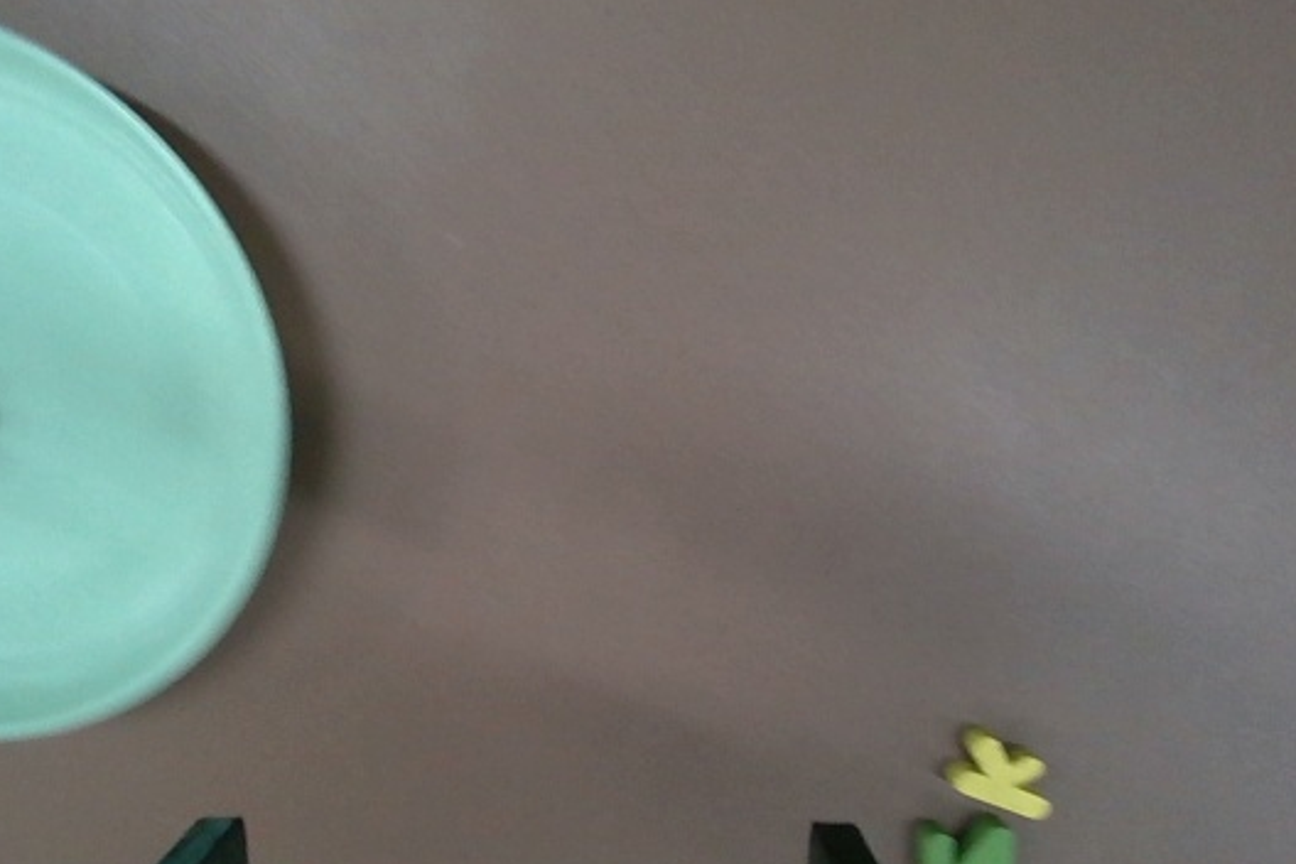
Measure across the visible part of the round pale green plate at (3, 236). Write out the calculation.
Real size ≈ 18.7 cm
Edge pixels: (41, 50), (41, 732)
Size in the image = 732 - 50 = 682 px
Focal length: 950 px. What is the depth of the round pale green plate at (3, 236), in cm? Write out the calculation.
Depth = focal length * real size / size in the image = 950 * 18.7 / 682 = 26.0 cm
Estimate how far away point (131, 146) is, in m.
0.248
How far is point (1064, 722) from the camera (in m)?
0.316
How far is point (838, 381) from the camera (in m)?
0.284
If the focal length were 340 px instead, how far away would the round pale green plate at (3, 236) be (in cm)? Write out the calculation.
Depth = focal length * real size / size in the image = 340 * 18.7 / 682 = 9.3 cm
